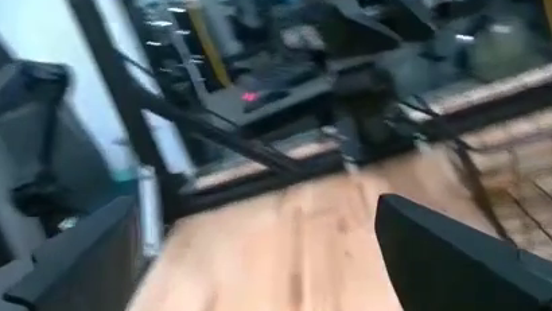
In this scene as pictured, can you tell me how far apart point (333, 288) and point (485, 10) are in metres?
1.04

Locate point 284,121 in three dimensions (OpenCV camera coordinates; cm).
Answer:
(1.8, -8.6, 111.8)

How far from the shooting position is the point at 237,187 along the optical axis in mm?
772

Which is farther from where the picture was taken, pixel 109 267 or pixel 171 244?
pixel 171 244

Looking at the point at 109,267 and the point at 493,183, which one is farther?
the point at 493,183

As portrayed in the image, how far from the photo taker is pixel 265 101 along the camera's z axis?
3.744 feet

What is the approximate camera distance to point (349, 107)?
68.8cm

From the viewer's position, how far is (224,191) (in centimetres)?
79.8

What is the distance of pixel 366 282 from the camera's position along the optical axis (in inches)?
17.74

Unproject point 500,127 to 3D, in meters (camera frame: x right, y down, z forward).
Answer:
(0.326, -0.043, 0.683)

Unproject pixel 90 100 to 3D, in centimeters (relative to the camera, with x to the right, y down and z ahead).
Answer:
(-125.8, -37.4, 283.4)

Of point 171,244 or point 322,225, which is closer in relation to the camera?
point 322,225

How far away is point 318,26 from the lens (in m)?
0.41

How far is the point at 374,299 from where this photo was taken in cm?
42.4

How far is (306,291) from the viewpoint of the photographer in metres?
0.47

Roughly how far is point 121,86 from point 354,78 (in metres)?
0.37

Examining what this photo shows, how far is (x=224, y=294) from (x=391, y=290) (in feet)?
0.62

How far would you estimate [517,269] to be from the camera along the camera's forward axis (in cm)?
7.3

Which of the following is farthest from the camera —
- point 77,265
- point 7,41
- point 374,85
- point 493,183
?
point 7,41

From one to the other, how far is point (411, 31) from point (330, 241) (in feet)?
0.86

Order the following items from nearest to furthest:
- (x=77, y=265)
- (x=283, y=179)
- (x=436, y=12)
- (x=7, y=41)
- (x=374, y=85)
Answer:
(x=77, y=265) → (x=436, y=12) → (x=374, y=85) → (x=283, y=179) → (x=7, y=41)

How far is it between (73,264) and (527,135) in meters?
0.67

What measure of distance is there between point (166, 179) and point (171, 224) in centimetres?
8.2
